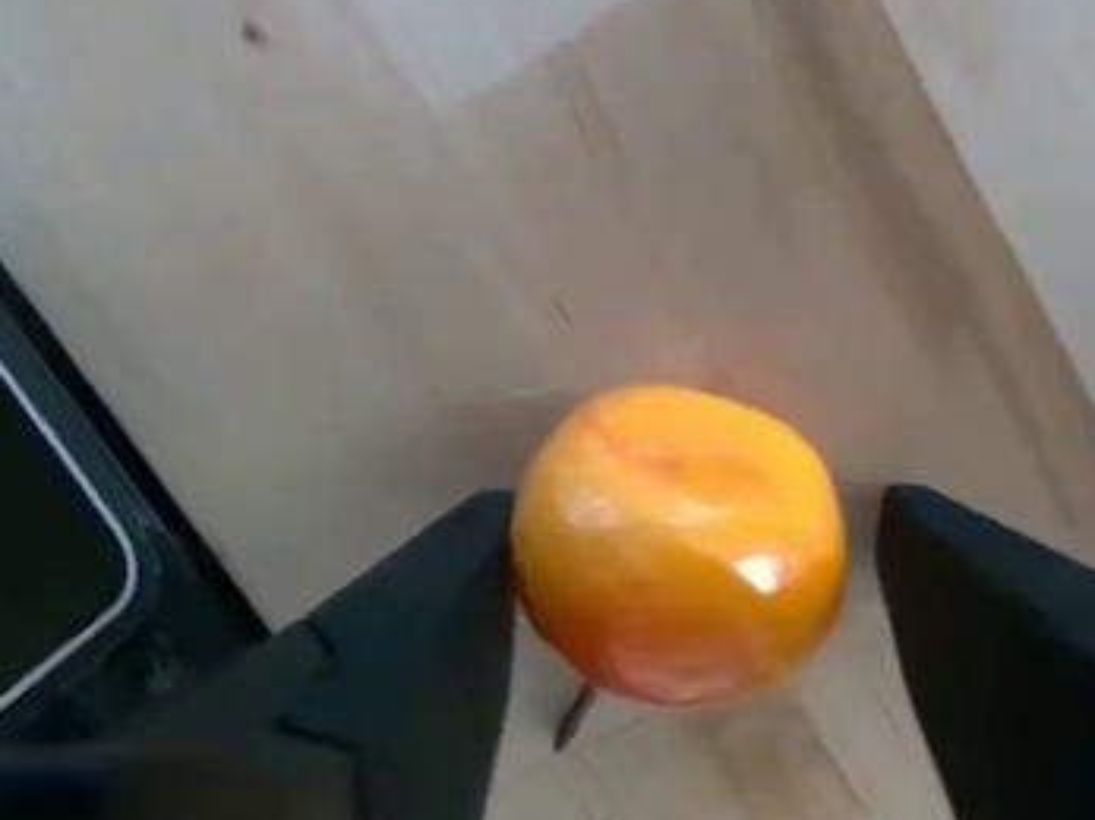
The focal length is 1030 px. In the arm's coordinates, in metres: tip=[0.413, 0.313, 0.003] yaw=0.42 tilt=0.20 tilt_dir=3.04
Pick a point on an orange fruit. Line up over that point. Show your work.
Orange fruit: pixel (680, 547)
Going straight down, the gripper lands at: (718, 522)
Gap right in the image ≈ -0.001 m
Gap up in the image ≈ 0.007 m (measured parallel to the ground, though from here the point appears below the landing spot)
Image right, in the arm's axes = (cos(yaw), sin(yaw)) = (cos(0.42), sin(0.42)) = (0.913, 0.408)
Image up, in the arm's axes = (-sin(yaw), cos(yaw)) = (-0.408, 0.913)
Move = gap right × image right + gap up × image up = -0.001 × (0.913, 0.408) + 0.007 × (-0.408, 0.913) = (-0.004, 0.006) m
New position = tip + move = (0.413, 0.313) + (-0.004, 0.006) = (0.409, 0.319) m
Distance to move = √((-0.004)² + 0.006²) = 0.007 m
Lined up to begin with (within 0.02 m)? 0.007 < 0.02, so yes
